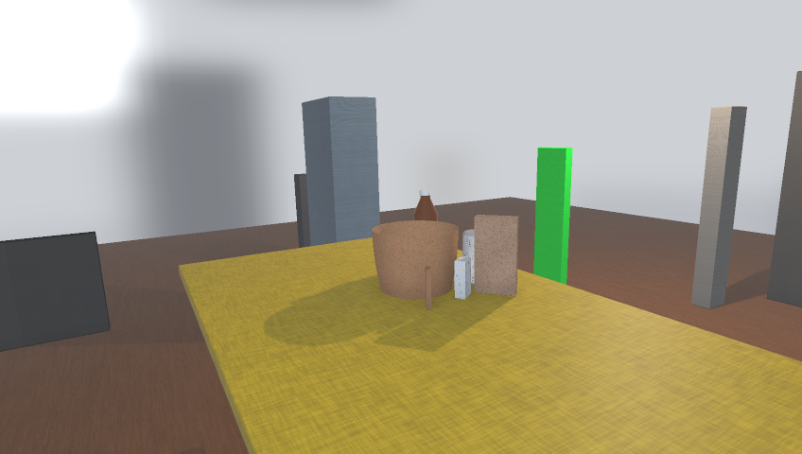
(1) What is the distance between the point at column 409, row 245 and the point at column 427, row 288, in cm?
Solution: 9.8 cm
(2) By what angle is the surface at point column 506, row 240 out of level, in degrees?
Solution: 90°
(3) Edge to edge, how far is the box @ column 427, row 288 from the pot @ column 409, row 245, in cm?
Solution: 1.1 cm
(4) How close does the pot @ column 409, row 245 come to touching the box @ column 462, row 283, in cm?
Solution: 1.3 cm
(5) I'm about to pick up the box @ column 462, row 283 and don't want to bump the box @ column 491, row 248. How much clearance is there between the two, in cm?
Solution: 1.2 cm
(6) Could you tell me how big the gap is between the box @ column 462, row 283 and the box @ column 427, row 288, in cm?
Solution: 5.8 cm
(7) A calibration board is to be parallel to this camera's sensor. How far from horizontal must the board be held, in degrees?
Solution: 79°
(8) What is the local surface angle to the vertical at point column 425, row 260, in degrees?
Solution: 5°
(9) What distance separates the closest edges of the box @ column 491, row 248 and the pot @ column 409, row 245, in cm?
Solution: 3.9 cm
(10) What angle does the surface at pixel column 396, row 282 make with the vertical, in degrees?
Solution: 9°
